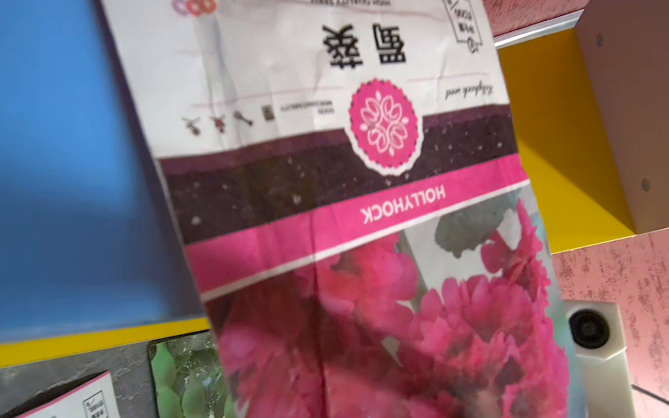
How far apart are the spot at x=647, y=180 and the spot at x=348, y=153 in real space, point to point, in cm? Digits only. 31.1
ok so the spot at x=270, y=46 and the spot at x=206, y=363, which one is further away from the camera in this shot spot at x=206, y=363
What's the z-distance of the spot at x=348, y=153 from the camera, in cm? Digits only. 9.3
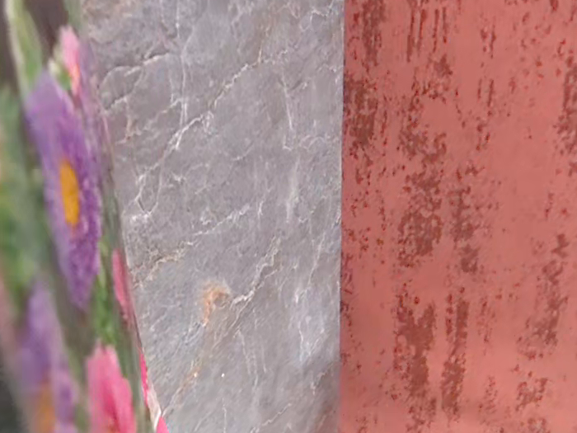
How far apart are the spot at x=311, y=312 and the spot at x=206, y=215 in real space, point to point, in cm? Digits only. 11.5
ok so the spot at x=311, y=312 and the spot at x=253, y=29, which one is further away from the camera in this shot spot at x=311, y=312
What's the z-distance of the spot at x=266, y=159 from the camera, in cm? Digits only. 22.8
